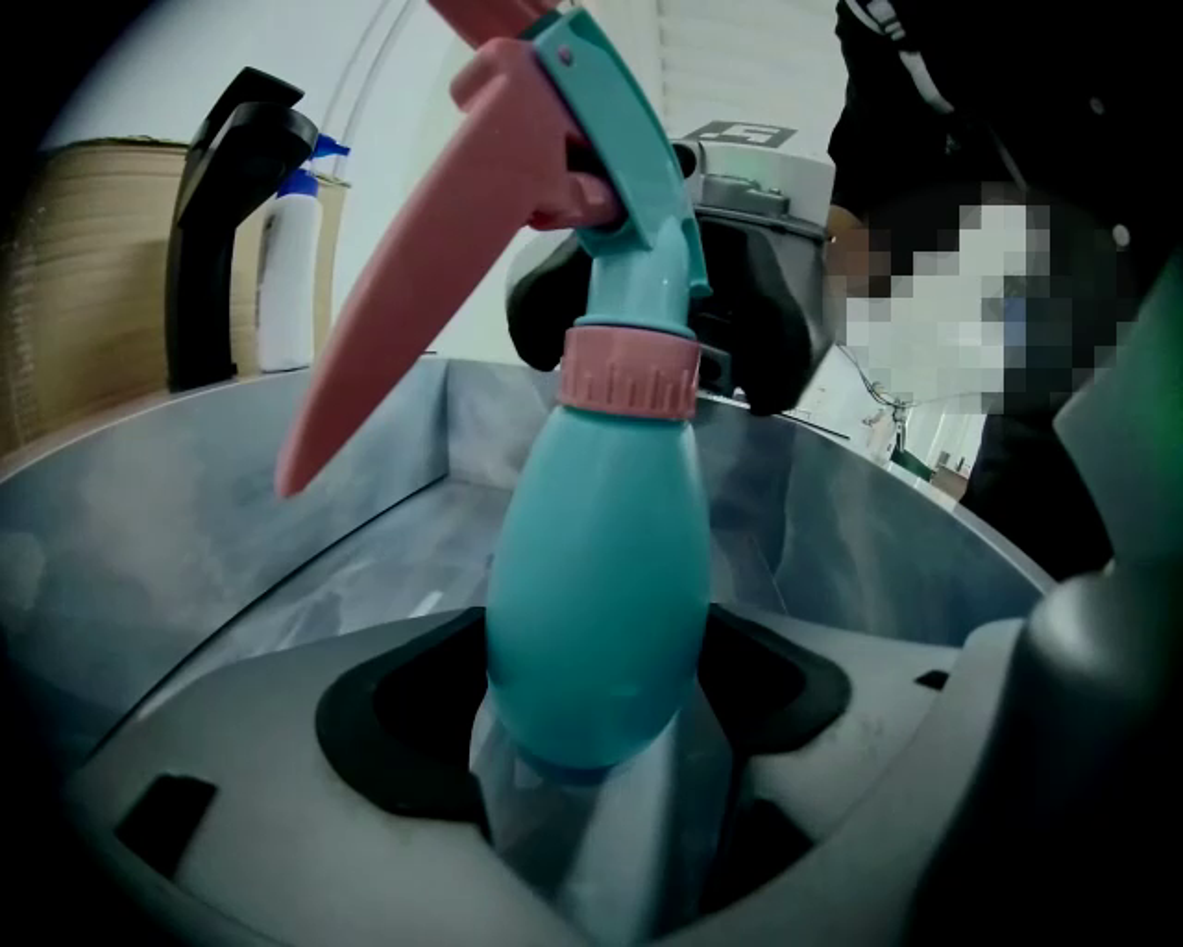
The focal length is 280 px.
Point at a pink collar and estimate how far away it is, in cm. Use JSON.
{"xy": [627, 370], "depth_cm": 5.5}
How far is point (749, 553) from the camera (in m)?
0.24
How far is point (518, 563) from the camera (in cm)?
6.2
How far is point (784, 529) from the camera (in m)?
0.21
